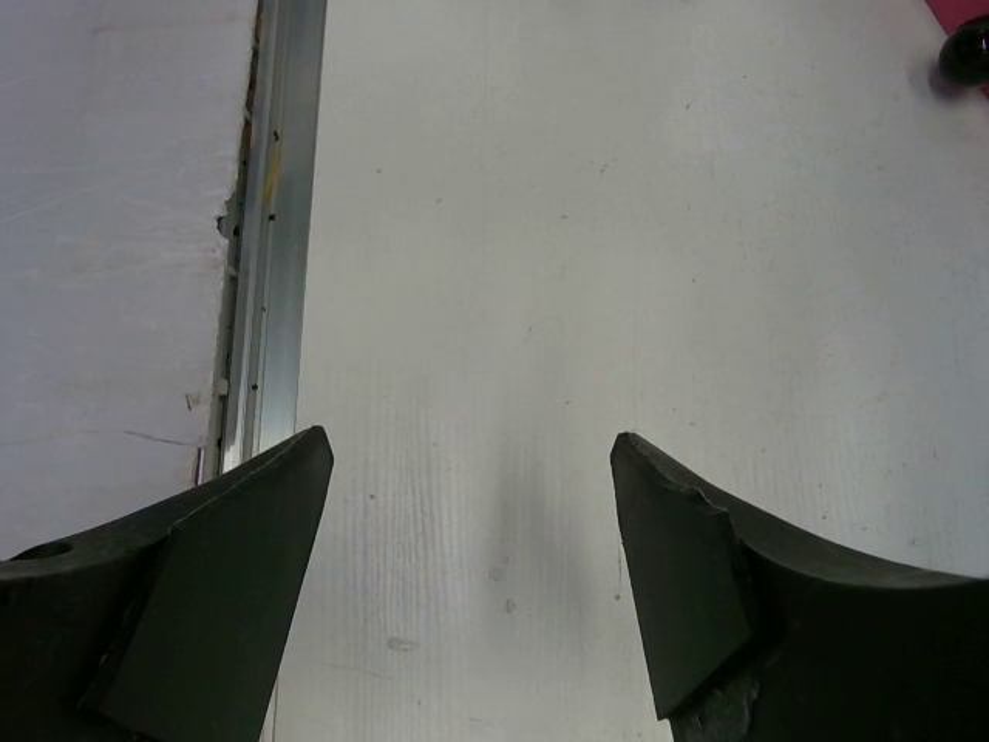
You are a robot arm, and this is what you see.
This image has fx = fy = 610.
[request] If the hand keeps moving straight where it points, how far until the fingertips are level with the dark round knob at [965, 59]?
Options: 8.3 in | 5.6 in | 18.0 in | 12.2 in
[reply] 8.3 in
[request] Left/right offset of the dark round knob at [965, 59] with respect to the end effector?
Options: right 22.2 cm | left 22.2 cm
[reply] right 22.2 cm
